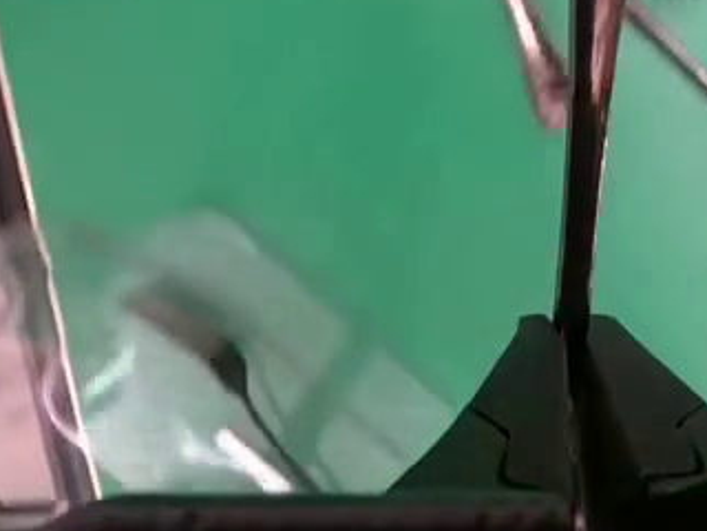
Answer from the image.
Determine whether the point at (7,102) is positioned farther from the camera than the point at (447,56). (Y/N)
Y.
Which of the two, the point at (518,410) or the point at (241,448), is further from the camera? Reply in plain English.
Between the point at (518,410) and the point at (241,448), the one lying at greater depth is the point at (241,448).
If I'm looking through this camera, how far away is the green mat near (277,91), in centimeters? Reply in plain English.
The camera sees the green mat near (277,91) at a depth of 33.3 centimetres.
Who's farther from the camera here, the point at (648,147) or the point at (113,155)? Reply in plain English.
In this photo, of the point at (648,147) and the point at (113,155), the more distant one is the point at (113,155).
